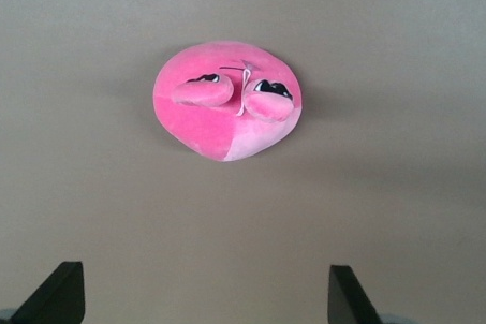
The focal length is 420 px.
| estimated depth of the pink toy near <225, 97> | 41.6 centimeters |
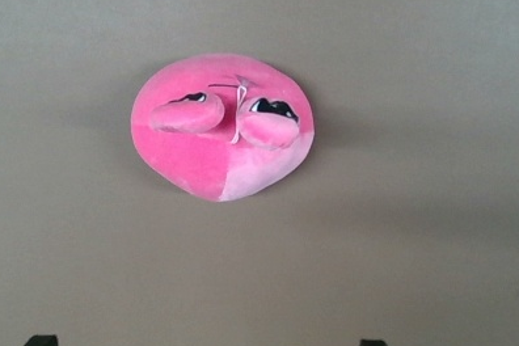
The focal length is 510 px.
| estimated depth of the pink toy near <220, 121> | 41.9 centimeters |
